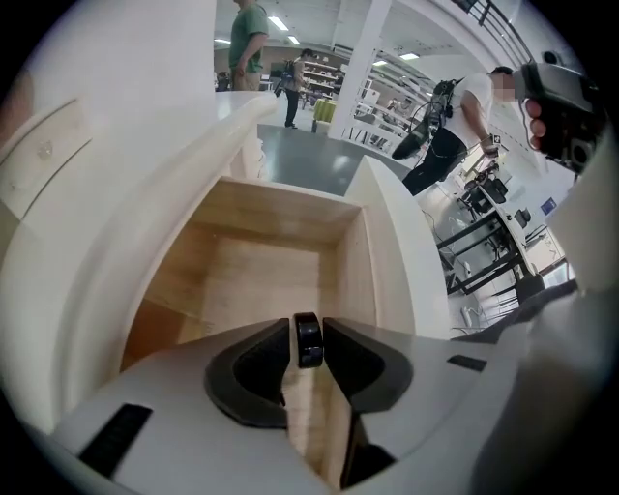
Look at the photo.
What's nearer the camera in this picture, the makeup at (308, 333) or point (261, 260)? makeup at (308, 333)
quick check: the open drawer at (353, 260) or point (414, 265) closer to cam? point (414, 265)
What is the depth value of point (410, 307) (cm)? Leave out the unit. 6.4
Estimate depth: point (228, 185). Answer in cm. Leave out the unit. 11.7
Pick the farther one: point (376, 277) or point (241, 199). point (241, 199)
Camera distance of point (318, 241) (cm)? Leave out the unit. 16.9
From the makeup at (308, 333), how far is the open drawer at (353, 260) (cm)? Leave out the unit. 7.5
